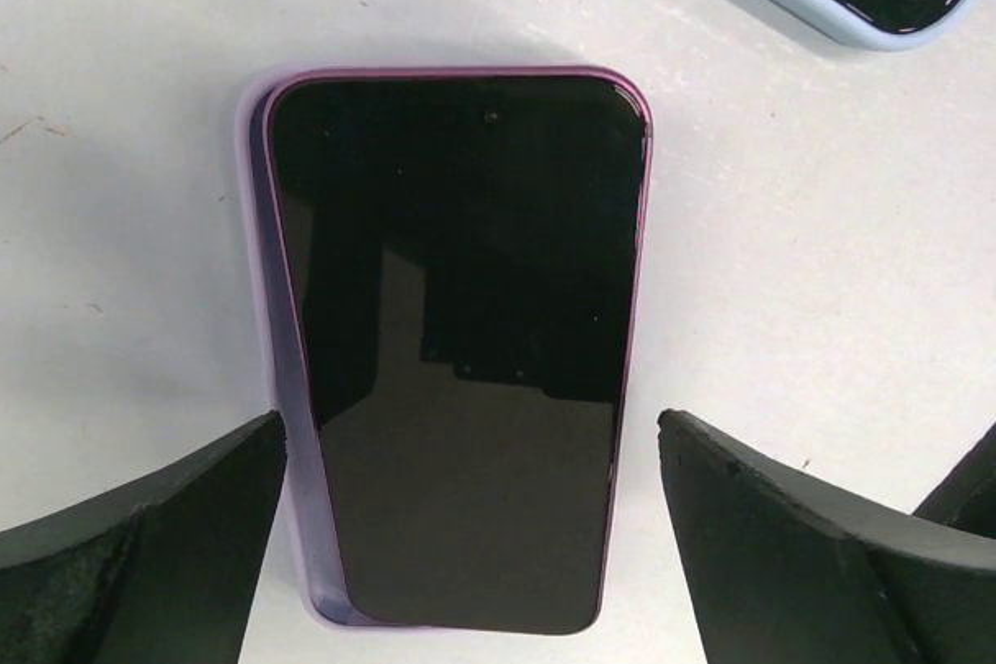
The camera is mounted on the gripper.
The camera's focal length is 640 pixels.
Query: Is the lilac case at (304, 495) positioned less than 1.7 in from the arm's fingertips? Reply YES or NO.
Result: NO
Query: Estimate the straight-line distance from the gripper tips to the phone case at (844, 27).
Result: 4.5 in
